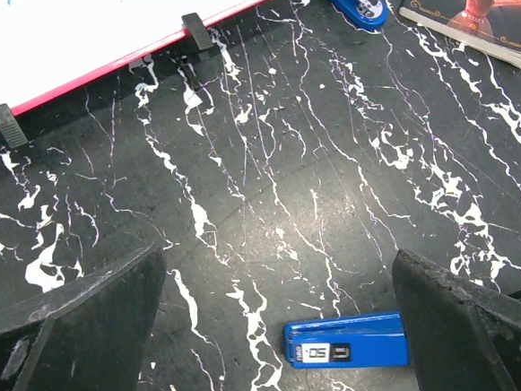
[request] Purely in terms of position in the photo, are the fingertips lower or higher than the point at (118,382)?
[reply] higher
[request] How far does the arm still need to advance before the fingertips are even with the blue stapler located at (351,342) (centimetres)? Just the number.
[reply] 2.0
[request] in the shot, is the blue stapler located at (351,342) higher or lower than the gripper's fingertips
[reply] lower
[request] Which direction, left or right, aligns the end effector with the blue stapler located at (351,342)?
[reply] right
